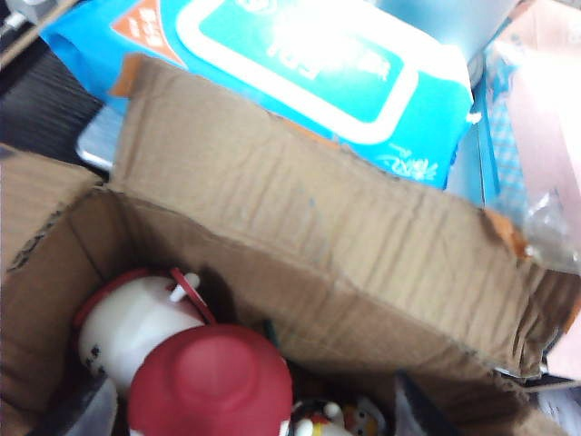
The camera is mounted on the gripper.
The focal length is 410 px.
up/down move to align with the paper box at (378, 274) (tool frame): Down: 3.0 cm
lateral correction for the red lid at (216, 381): Left
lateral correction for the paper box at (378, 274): Right
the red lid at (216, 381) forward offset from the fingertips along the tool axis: 4.2 cm
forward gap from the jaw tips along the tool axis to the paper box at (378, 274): 7.4 cm
